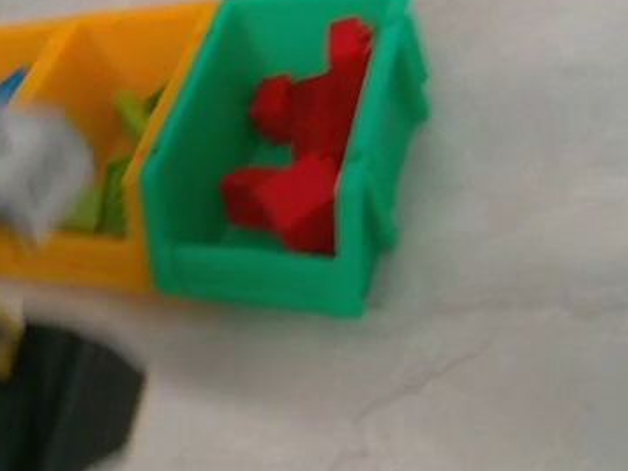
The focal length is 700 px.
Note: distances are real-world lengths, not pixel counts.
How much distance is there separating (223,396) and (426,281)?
0.122m

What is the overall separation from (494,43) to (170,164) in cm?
21.8

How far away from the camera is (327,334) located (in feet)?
1.187

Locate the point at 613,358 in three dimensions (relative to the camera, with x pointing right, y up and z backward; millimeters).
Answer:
(132, -55, -309)

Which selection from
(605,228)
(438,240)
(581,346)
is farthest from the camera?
(438,240)

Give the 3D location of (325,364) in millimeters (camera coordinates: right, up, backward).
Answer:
(6, -66, -353)

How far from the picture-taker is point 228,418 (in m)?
0.353

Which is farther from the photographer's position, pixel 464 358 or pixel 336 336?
pixel 336 336

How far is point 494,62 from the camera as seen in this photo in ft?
1.409

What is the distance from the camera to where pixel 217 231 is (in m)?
0.413

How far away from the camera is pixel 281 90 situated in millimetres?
427

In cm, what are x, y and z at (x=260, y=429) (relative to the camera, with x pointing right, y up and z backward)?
(-2.7, -9.8, -34.4)

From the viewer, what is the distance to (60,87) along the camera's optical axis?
1.487 ft

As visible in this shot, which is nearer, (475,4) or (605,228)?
(605,228)

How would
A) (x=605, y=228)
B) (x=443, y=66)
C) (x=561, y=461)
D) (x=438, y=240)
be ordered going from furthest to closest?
(x=443, y=66), (x=438, y=240), (x=605, y=228), (x=561, y=461)

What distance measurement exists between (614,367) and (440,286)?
0.294ft

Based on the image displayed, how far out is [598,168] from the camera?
14.41 inches

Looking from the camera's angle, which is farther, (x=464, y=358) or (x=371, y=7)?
(x=371, y=7)

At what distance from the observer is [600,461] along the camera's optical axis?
28.7 cm

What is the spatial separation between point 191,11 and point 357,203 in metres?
0.194

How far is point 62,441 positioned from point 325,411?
14.7cm

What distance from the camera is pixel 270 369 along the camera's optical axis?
0.361 meters

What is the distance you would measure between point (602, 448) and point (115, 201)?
316mm
